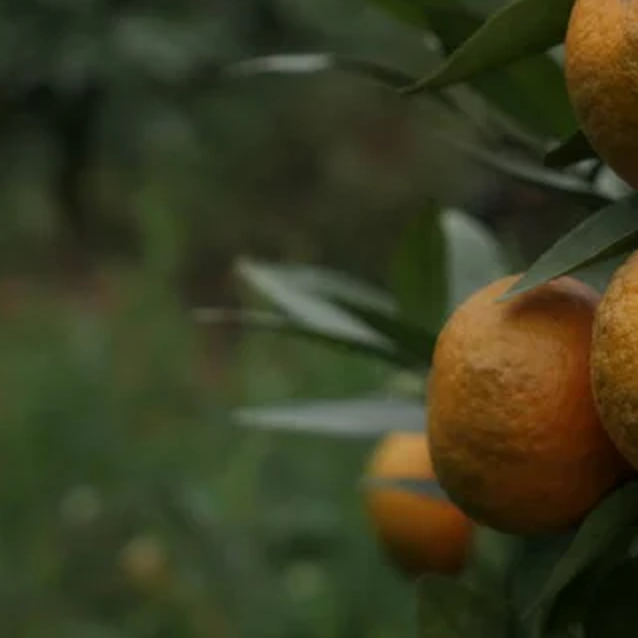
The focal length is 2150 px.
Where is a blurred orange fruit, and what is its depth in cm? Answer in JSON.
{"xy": [521, 409], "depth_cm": 49.5}
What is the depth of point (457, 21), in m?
0.554
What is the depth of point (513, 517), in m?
0.508
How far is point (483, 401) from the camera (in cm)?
50.1
